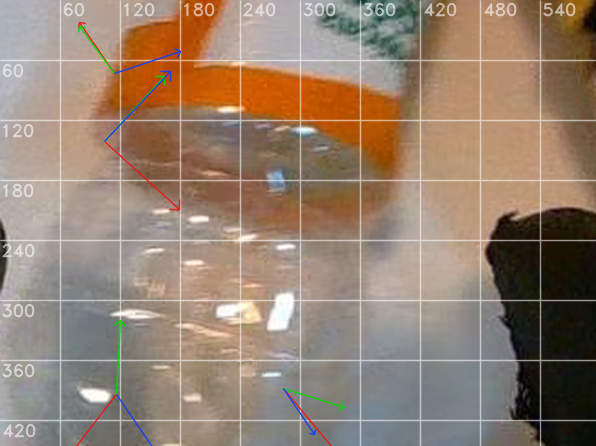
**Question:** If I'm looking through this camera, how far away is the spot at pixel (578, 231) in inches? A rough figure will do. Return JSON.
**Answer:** {"estimate_in": 4}

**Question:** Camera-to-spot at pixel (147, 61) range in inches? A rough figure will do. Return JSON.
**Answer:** {"estimate_in": 5}

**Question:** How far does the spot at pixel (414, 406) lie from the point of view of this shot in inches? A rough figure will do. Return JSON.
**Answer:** {"estimate_in": 6}

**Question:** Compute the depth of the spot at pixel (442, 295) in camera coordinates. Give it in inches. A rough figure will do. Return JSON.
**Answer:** {"estimate_in": 6}

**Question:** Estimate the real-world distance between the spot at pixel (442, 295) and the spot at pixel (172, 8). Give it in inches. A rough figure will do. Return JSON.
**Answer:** {"estimate_in": 3}

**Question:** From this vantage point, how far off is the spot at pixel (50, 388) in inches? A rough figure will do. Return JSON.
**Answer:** {"estimate_in": 5}

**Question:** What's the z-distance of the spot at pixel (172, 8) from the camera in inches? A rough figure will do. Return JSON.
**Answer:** {"estimate_in": 5}

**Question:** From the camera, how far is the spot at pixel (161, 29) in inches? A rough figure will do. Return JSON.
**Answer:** {"estimate_in": 5}

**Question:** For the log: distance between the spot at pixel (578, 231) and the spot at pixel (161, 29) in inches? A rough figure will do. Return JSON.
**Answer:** {"estimate_in": 3}

